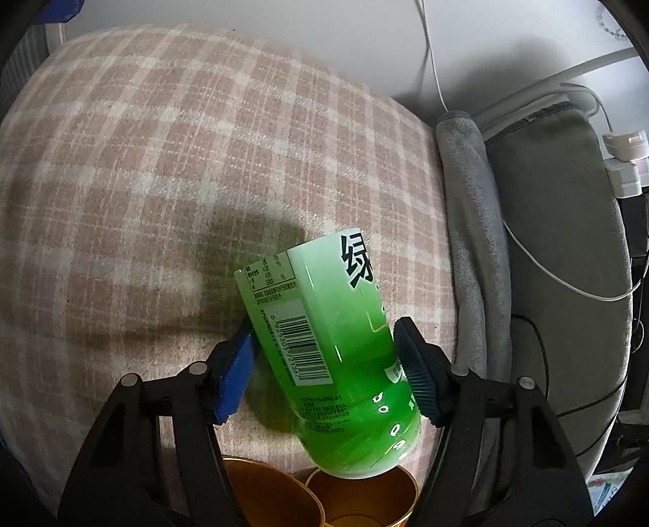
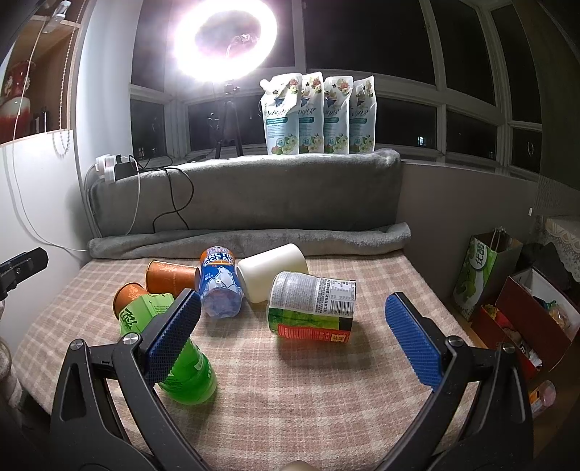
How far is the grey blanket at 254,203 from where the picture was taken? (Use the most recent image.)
~46.7 cm
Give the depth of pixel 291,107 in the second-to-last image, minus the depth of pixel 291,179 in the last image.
-28.9 cm
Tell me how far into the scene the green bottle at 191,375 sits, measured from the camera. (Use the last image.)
~15.6 cm
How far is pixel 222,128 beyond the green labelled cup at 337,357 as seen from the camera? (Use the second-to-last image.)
~4.6 cm
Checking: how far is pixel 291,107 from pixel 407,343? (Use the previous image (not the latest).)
~16.9 cm
